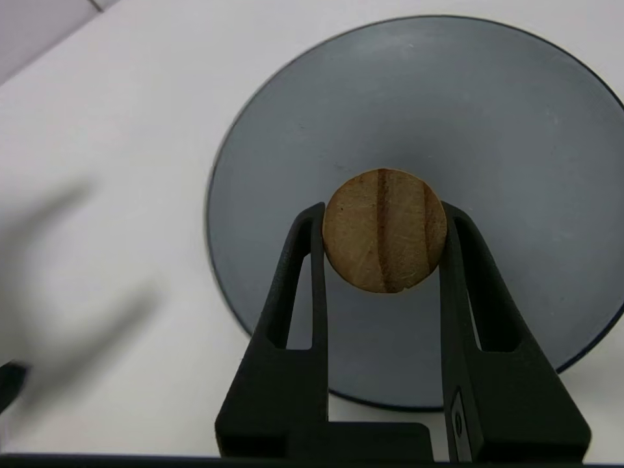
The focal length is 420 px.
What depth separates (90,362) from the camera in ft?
0.85

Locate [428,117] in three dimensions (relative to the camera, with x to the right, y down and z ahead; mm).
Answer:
(72, -73, 260)

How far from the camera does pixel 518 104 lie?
24.3 cm

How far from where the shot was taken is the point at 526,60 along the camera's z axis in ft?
0.81

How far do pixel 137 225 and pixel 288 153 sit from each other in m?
0.12

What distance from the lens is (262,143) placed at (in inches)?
10.86

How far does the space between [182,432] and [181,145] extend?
196 mm

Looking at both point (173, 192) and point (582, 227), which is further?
point (173, 192)

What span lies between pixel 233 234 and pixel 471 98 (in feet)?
0.55

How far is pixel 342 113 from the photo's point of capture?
274 mm

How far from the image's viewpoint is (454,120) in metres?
0.25

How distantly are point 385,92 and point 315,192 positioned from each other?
0.266 feet

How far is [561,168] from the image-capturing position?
221mm

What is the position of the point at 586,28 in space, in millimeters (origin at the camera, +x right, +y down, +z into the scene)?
(183, -137, 270)

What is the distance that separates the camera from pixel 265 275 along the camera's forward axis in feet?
0.79

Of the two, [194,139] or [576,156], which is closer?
[576,156]

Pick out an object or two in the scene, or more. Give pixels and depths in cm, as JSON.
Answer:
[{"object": "plate", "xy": [539, 149], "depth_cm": 22.9}, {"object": "nut", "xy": [385, 231], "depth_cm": 11.8}]

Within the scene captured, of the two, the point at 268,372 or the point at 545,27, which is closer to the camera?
the point at 268,372
